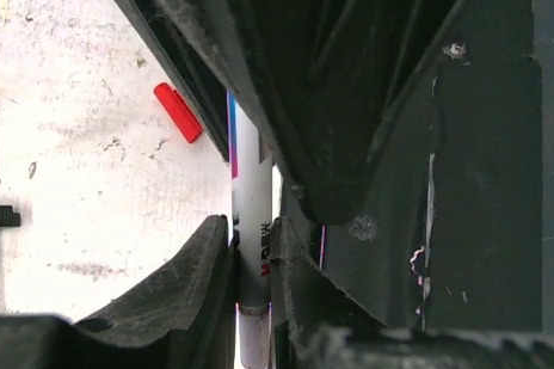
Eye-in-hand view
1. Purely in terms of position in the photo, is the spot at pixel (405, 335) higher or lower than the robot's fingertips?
lower
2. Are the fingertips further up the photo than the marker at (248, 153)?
no
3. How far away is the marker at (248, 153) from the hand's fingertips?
3.5 cm
